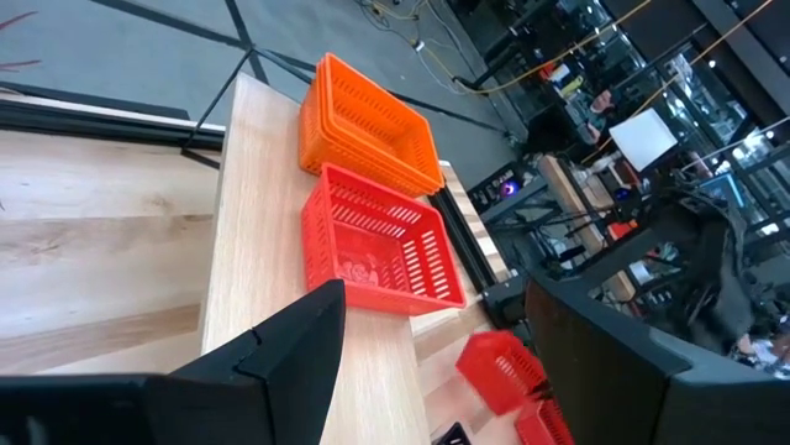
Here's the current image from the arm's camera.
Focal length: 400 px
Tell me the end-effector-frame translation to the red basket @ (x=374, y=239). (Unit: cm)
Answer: It's 3.7 cm to the left, 10.0 cm down and 29.3 cm forward.
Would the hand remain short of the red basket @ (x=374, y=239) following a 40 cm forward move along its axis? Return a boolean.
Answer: False
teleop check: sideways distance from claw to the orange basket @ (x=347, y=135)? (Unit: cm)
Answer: It's 5.8 cm to the left.
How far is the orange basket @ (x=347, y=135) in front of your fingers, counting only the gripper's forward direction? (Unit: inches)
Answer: Approximately 10.7 in.
